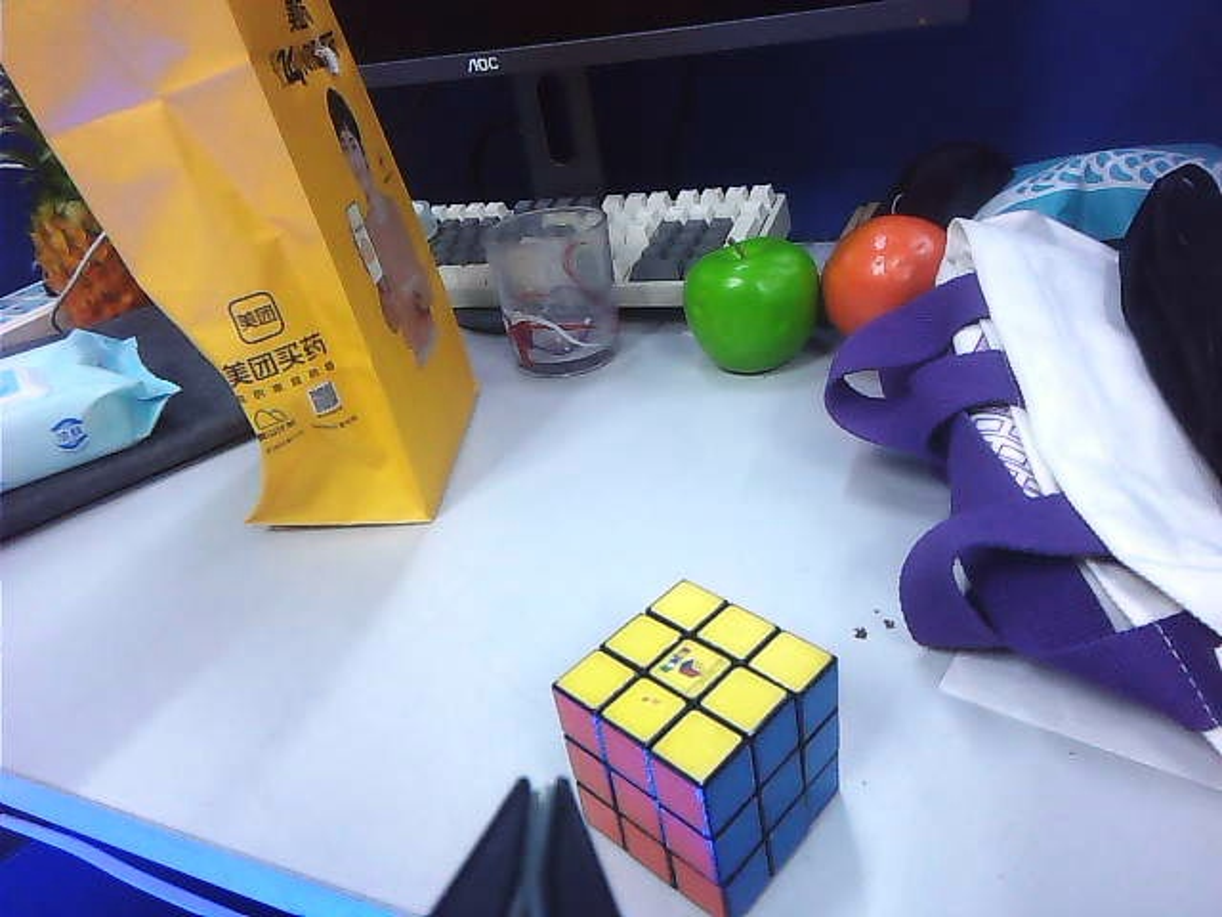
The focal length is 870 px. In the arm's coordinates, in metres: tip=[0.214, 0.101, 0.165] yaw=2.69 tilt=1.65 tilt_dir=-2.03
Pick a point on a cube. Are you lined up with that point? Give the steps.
Cube: at (699, 742)
Where the gripper would land if it went straight down: below the image
Offset right in the image ≈ 0.014 m
Offset up in the image ≈ 0.096 m
Image right, in the arm's axes = (cos(yaw), sin(yaw)) = (cos(2.69), sin(2.69)) = (-0.900, 0.436)
Image up, in the arm's axes = (-sin(yaw), cos(yaw)) = (-0.436, -0.900)
Move = offset right * image right + offset up * image up = 0.014 * (-0.900, 0.436) + 0.096 * (-0.436, -0.900) = (-0.054, -0.080) m
New position = tip + move = (0.214, 0.101) + (-0.054, -0.080) = (0.160, 0.021) m
Distance to move = sqrt((-0.054)^2 + (-0.080)^2) = 0.097 m
Lined up (within 0.02 m)? 0.097 >= 0.02, so no
